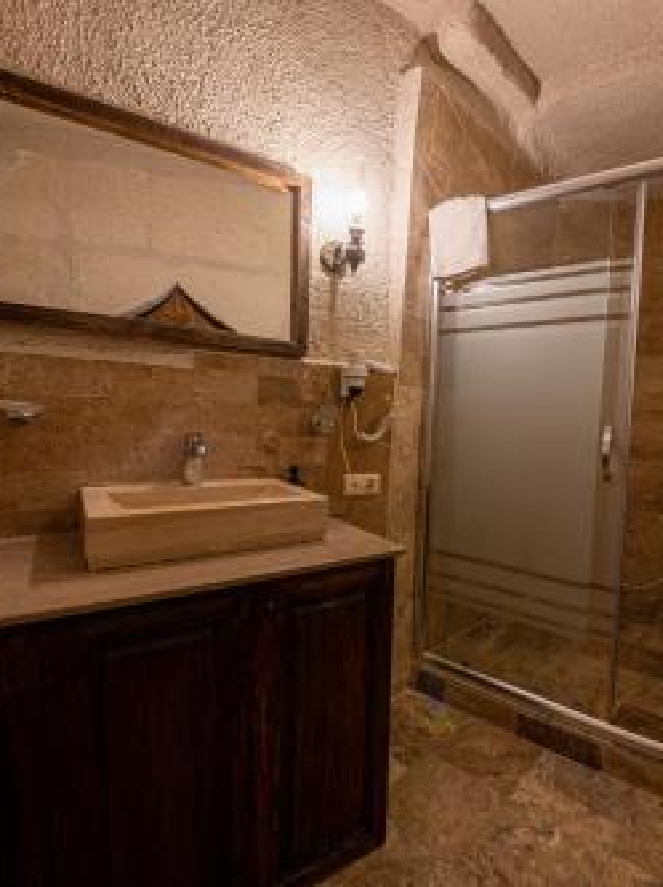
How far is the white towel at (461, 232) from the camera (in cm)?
187.5
